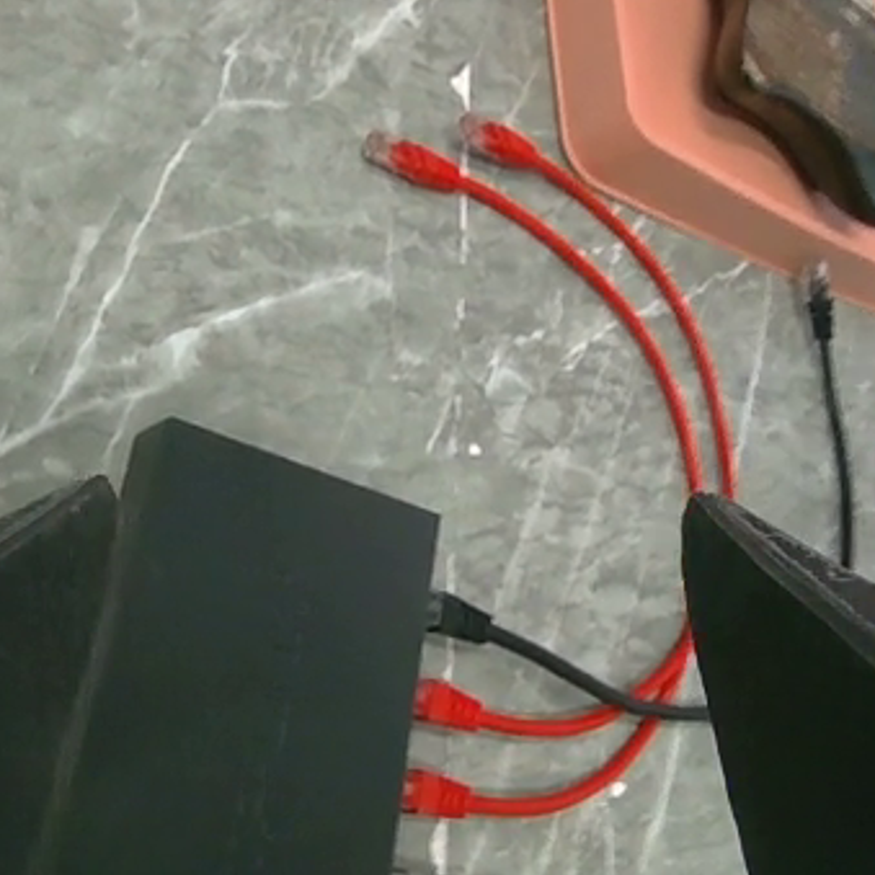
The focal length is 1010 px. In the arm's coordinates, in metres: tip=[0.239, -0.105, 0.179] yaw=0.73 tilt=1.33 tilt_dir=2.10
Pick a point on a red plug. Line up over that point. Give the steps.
Red plug: at (442, 705)
Where the gripper would land: (23, 627)
Offset right in the picture ≈ 0.130 m
Offset up in the picture ≈ -0.013 m
Picture right, in the arm's axes = (cos(yaw), sin(yaw)) = (cos(0.73), sin(0.73)) = (0.745, 0.667)
Picture up, in the arm's axes = (-sin(yaw), cos(yaw)) = (-0.667, 0.745)
Move = offset right × picture right + offset up × picture up = 0.130 × (0.745, 0.667) + (-0.013) × (-0.667, 0.745) = (0.106, 0.077) m
Target = tip + move = (0.239, -0.105) + (0.106, 0.077) = (0.345, -0.028) m
Length of the move = √(0.106² + 0.077²) = 0.131 m
Lined up before the move (within 0.02 m)? 0.131 ≥ 0.02, so no
